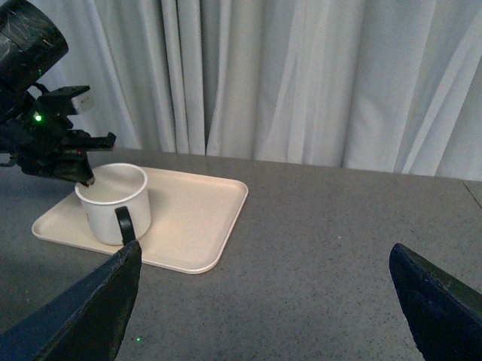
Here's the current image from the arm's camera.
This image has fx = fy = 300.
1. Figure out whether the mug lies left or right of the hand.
left
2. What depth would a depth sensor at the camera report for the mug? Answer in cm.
about 38.9 cm
